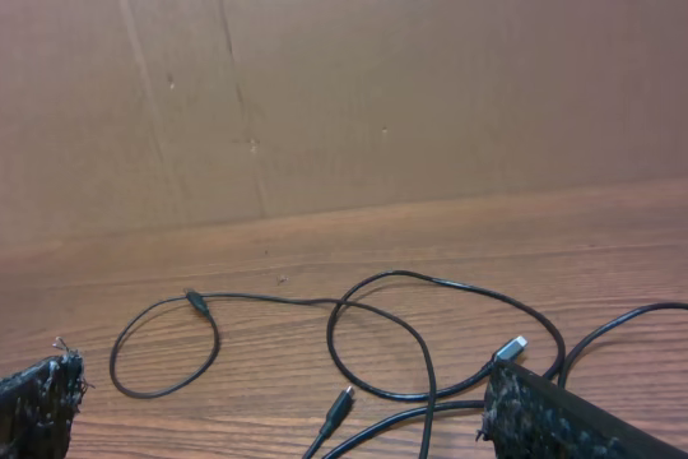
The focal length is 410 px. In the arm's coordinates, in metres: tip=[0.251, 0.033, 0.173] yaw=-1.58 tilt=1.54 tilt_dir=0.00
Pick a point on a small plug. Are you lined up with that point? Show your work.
Small plug: pixel (512, 349)
Going straight down, the gripper lands: below the picture
Error right in the picture ≈ 0.138 m
Error up in the picture ≈ 0.167 m
Picture right, in the arm's axes = (cos(yaw), sin(yaw)) = (cos(-1.58), sin(-1.58)) = (-0.009, -1.000)
Picture up, in the arm's axes = (-sin(yaw), cos(yaw)) = (1.000, -0.009)
Move = error right · picture right + error up · picture up = 0.138 · (-0.009, -1.000) + 0.167 · (1.000, -0.009) = (0.166, -0.140) m
Target = tip + move = (0.251, 0.033) + (0.166, -0.140) = (0.417, -0.107) m
Length of the move = √(0.166² + (-0.140)²) = 0.217 m
Lined up (within 0.02 m)? 0.217 ≥ 0.02, so no
